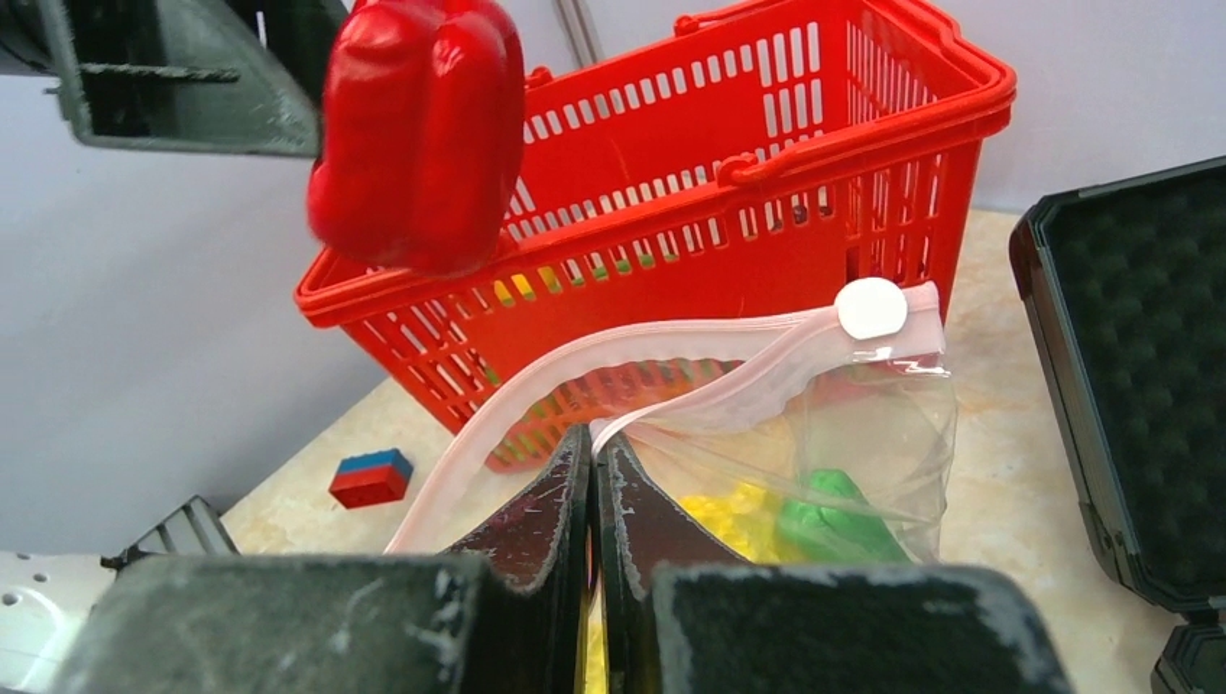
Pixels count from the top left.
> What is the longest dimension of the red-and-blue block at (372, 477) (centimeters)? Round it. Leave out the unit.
8
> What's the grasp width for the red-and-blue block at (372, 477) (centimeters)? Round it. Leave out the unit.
5
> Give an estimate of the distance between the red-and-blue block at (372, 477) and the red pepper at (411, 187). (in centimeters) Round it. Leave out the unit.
46
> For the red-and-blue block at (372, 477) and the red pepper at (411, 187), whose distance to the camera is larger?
red-and-blue block
